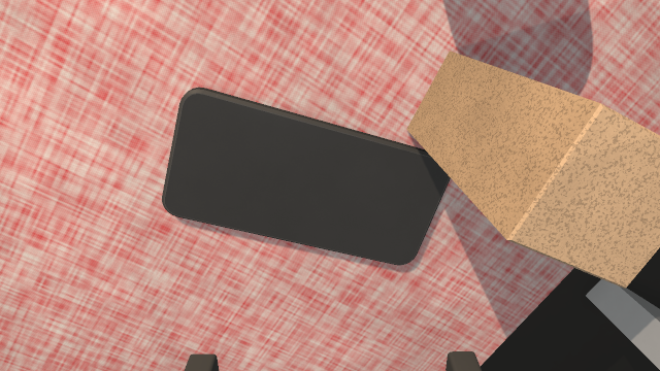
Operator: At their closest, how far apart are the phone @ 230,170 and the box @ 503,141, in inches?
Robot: 0.2 in
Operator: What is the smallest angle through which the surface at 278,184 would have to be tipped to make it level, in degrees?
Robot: 0 deg
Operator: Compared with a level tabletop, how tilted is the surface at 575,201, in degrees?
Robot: 0 deg
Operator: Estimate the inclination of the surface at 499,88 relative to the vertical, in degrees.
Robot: 0 deg
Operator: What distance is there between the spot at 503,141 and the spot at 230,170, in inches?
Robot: 5.6 in
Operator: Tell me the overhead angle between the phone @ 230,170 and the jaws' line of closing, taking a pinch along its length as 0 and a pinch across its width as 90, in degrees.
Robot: 18 deg
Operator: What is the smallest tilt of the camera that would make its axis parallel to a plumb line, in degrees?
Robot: 24 deg
